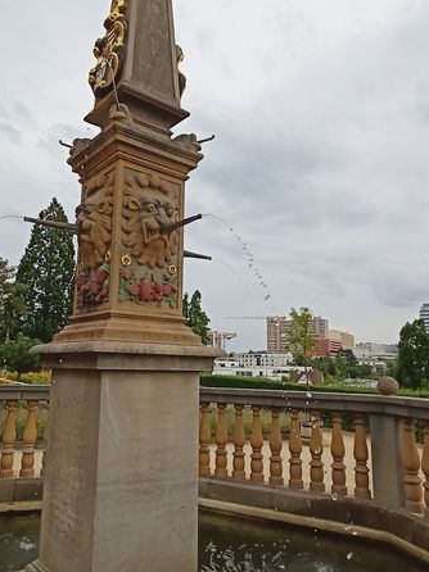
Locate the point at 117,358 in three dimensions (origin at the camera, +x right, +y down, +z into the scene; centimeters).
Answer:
(-53, 39, 243)

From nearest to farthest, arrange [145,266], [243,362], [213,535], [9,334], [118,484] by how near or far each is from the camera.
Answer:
[118,484] → [145,266] → [213,535] → [9,334] → [243,362]

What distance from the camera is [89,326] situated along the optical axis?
2.77 meters

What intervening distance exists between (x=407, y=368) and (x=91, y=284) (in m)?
22.5

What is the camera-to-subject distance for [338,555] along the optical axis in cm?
410

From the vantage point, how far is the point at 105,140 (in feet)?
9.43

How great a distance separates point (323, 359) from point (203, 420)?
45388 millimetres

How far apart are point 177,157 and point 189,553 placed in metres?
2.47

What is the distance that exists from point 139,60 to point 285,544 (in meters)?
4.28

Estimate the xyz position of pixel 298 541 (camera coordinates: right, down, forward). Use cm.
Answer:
(76, 239, 436)

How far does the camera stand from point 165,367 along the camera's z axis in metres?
2.62

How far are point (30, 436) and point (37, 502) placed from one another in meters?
0.70

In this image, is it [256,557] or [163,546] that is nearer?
[163,546]

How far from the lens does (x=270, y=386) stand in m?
18.6

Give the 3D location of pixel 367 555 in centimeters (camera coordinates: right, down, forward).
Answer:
(131, 235, 413)

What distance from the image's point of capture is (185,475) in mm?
2691

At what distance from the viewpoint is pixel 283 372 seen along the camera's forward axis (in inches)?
1632

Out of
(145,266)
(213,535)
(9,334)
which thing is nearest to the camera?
(145,266)

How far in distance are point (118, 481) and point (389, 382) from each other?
334cm

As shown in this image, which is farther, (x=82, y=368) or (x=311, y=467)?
(x=311, y=467)

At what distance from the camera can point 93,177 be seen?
3.14 meters

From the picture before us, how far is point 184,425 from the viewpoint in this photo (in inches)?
107

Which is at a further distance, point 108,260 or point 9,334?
point 9,334
